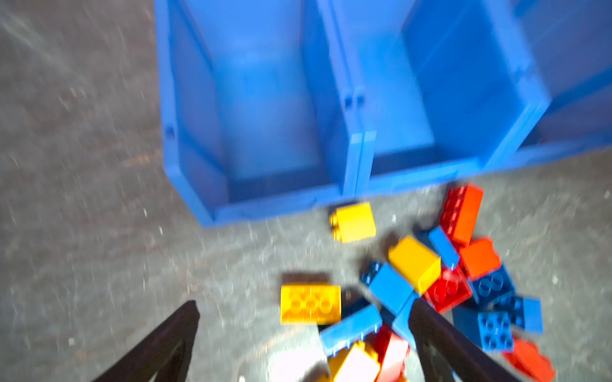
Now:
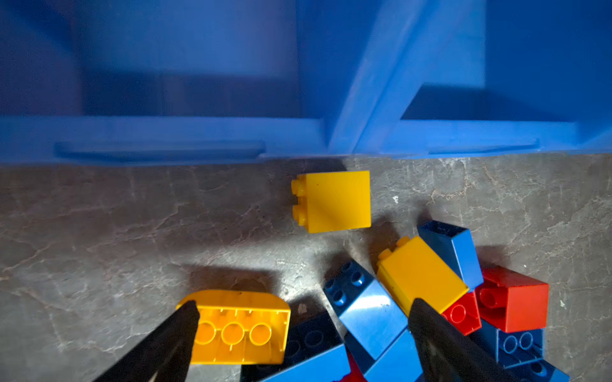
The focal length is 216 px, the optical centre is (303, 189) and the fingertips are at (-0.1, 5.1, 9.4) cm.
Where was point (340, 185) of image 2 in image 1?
[355, 213]
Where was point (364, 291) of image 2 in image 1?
[380, 271]
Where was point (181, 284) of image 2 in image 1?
[278, 285]
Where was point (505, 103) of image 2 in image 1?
[444, 151]
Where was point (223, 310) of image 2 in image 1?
[304, 293]
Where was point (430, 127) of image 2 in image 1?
[389, 176]
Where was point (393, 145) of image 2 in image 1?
[374, 188]
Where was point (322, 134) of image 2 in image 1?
[339, 190]
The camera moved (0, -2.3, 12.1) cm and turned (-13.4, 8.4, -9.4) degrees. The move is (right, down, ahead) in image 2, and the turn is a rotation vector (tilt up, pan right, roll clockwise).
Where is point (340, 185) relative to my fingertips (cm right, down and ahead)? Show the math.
Same point in image 1: (355, 213)
Lens distortion: small
Corrected for the turn = (355, 213) rotated by (13.4, -8.4, 9.4) degrees = (322, 168)
Disparity in x = 322 - 340 = -18 px
Pixels from centre = 322 - 303 = 19 px
Depth = (focal length * move right - pixels from centre * move ahead) / disparity = (216 * 0 - 19 * 12.1) / (-18) = (0 - 229.9) / (-18) = -229.9 / (-18) = 12.8 cm
Right of the camera = (x - centre x) * depth / focal length = (340 - 303) * 12.8 / 216 = 2.2 cm
Down from the camera = (y - centre y) * depth / focal length = (185 - 189) * 12.8 / 216 = -0.2 cm
From the fingertips = (right, down, depth) - fingertips = (2.2, -0.2, 12.8) - (-0.1, 5.1, 9.4) = (2.3, -5.3, 3.4) cm
Would closing now pinch that exact spot? no
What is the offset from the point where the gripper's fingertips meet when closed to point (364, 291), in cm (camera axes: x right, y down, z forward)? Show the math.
Same point in image 1: (380, 271)
Lens distortion: small
Corrected for the turn = (380, 271) rotated by (13.4, -8.4, 9.4) degrees = (333, 223)
Disparity in y = 223 - 291 = -68 px
Pixels from centre = 223 - 189 = 34 px
Depth = (focal length * move down - pixels from centre * move ahead) / disparity = (216 * (-2.3) - 34 * 12.1) / (-68) = (-496.8 - 411.4) / (-68) = -908.2 / (-68) = 13.4 cm
Right of the camera ~ 3.8 cm
Down from the camera ~ 6.0 cm
From the fingertips = (right, down, depth) - fingertips = (3.8, 6.0, 13.4) - (-0.1, 5.1, 9.4) = (3.9, 0.9, 4.0) cm
Would closing now pinch that exact spot? no
